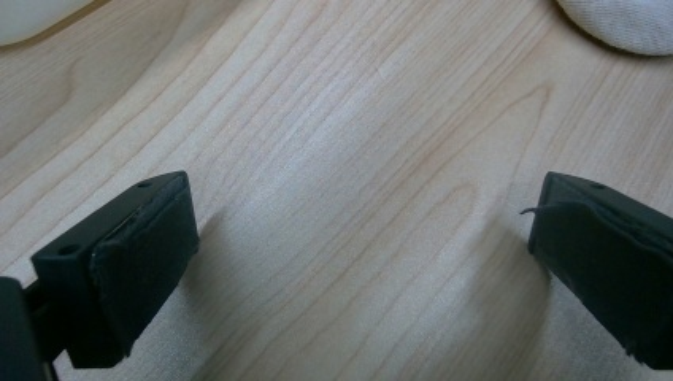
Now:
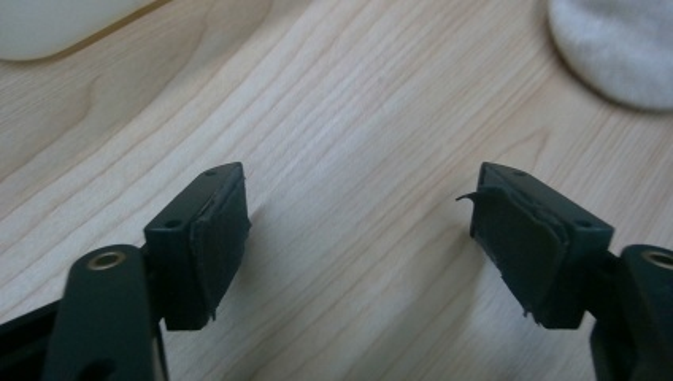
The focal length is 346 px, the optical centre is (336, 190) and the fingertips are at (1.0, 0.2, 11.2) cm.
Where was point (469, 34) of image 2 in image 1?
out of view
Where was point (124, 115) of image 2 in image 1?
[108, 96]
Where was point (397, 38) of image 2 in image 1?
[388, 1]
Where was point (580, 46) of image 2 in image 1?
out of view
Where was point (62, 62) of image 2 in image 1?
[39, 46]
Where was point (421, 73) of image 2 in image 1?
[416, 35]
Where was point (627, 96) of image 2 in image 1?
[631, 43]
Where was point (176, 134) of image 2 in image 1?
[165, 112]
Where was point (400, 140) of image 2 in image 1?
[399, 103]
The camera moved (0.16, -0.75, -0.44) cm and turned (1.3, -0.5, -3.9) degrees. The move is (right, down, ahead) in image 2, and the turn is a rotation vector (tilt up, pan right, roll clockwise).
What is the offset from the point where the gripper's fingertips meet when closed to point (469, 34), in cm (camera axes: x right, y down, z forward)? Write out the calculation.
Same point in image 1: out of view, so can't triangulate
Depth by eye ≈ 14.0 cm
Right of the camera = (x - centre x) * depth / focal length = (469 - 336) * 14.0 / 346 = 5.4 cm
Down from the camera = (y - centre y) * depth / focal length = (34 - 190) * 14.0 / 346 = -6.3 cm
Offset = (right, down, depth) - fingertips = (5.4, -6.3, 14.0) - (1.0, 0.2, 11.2) = (4.4, -6.5, 2.8) cm
If I closed now, would that point be between the fingertips? no
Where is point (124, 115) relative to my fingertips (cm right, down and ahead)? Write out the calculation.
Same point in image 1: (108, 96)
Lens distortion: small
Corrected for the turn = (108, 96) rotated by (-1.3, 0.5, 3.9) degrees = (120, 90)
Parallax in y = 90 - 115 = -25 px
Pixels from centre = 90 - 190 = -100 px
Depth = (focal length * move down - pixels from centre * move ahead) / parallax = (346 * (-0.75) - (-100) * (-0.44)) / (-25) = (-259.5 - 44) / (-25) = -303.5 / (-25) = 12.1 cm
Right of the camera = (x - centre x) * depth / focal length = (124 - 336) * 12.1 / 346 = -7.4 cm
Down from the camera = (y - centre y) * depth / focal length = (115 - 190) * 12.1 / 346 = -2.6 cm
Offset = (right, down, depth) - fingertips = (-7.4, -2.6, 12.1) - (1.0, 0.2, 11.2) = (-8.4, -2.8, 0.9) cm
If I closed now, would that point be between the fingertips? no
